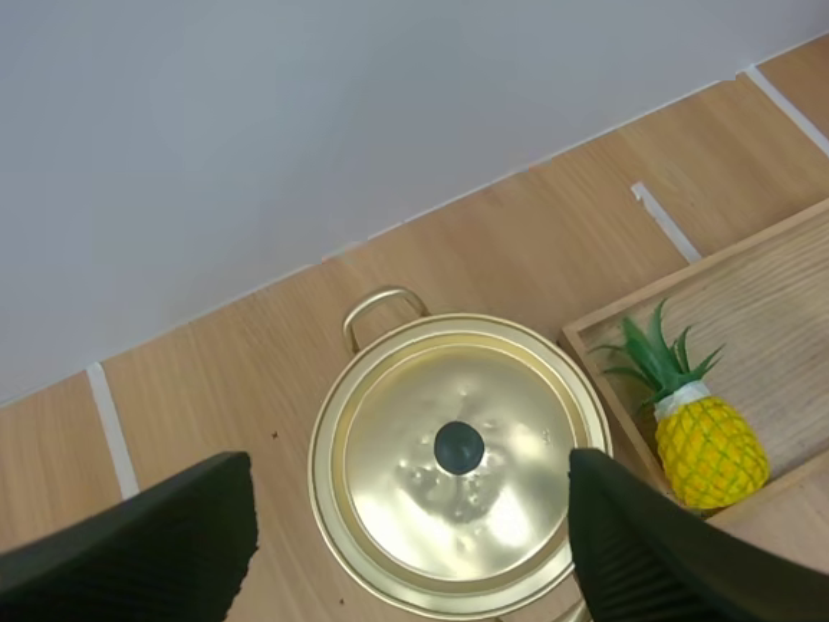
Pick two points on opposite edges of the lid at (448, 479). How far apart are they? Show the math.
True span ≈ 17.1 cm
Edge pixels: (405, 611), (501, 319)
Apparent span = sqrt((501 - 405)^2 + (611 - 319)^2) = 307 px
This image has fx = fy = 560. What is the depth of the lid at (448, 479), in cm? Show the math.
Distance = focal length * true span / apparent span = 560 * 17.1 / 307 = 31.2 cm
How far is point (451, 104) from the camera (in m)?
0.368
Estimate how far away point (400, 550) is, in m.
0.301
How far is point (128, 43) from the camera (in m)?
0.237
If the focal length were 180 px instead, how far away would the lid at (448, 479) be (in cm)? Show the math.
Distance = focal length * true span / apparent span = 180 * 17.1 / 307 = 10.0 cm
